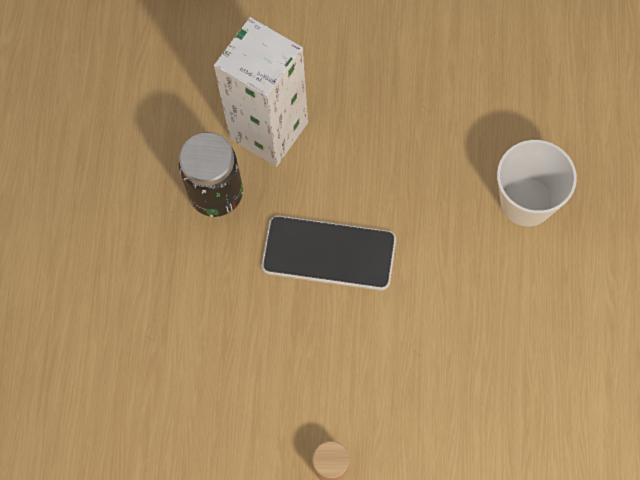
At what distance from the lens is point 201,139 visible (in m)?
1.40

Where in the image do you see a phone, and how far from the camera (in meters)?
(329, 252), 1.461 meters

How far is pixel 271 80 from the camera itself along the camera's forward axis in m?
1.32

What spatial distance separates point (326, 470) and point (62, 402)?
317 millimetres

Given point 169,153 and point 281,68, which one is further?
point 169,153

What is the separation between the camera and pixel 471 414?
4.604 ft

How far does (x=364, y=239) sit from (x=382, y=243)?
0.071 feet

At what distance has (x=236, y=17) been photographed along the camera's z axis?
1574mm

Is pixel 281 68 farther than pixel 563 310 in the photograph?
No

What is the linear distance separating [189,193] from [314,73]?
0.24 meters

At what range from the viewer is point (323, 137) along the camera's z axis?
1.52 metres

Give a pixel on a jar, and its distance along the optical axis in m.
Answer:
(210, 174), 1.382 m

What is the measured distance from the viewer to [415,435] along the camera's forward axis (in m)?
1.40

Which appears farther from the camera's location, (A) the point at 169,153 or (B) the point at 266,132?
(A) the point at 169,153

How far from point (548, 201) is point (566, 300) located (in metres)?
0.12

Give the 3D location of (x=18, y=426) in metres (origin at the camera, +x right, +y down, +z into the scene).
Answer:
(-0.342, 0.211, 1.409)

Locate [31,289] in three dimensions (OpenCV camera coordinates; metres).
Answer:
(-0.339, 0.058, 1.462)

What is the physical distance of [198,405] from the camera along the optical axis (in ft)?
4.64

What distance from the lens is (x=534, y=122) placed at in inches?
59.80
